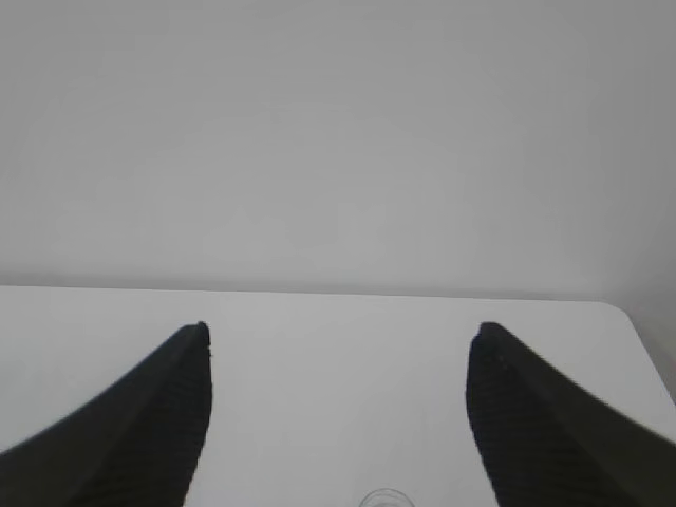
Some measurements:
[request] How far back from the lens is the point at (518, 304) in centimetres?
[reply] 63.9 cm
[request] Which is at less depth: the point at (203, 354) or the point at (224, 463)?
[reply] The point at (203, 354)
[request] What's the depth of the point at (472, 79) in this frame in centimetres?
[reply] 51.4 cm
[request] Estimate the camera's range to the point at (547, 299). Measure in centimetres.
[reply] 65.9 cm
